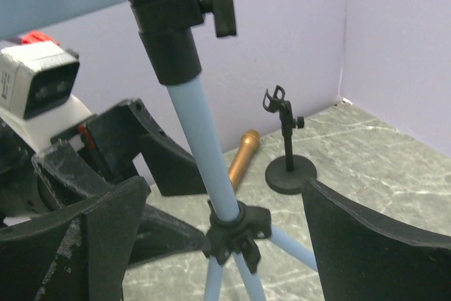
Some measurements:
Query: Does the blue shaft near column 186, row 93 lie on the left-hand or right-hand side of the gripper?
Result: Left
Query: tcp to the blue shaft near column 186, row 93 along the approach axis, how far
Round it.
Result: About 3 centimeters
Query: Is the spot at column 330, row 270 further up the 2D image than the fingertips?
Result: No
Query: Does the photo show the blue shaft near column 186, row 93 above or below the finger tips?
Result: Above
